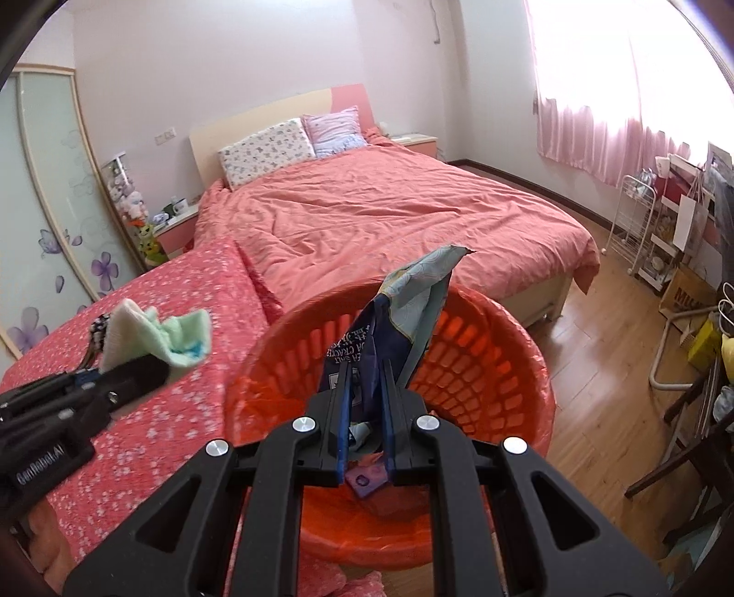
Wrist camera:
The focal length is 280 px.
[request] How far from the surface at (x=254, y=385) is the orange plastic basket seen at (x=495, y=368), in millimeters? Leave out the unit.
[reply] 230
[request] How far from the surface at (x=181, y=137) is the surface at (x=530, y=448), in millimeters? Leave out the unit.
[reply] 2430
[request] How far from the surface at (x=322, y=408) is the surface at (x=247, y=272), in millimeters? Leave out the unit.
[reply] 446
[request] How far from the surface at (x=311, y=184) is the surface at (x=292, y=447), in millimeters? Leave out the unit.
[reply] 1539
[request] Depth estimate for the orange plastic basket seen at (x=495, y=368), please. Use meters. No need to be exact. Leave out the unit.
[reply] 0.25
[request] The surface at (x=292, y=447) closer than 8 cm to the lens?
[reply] yes
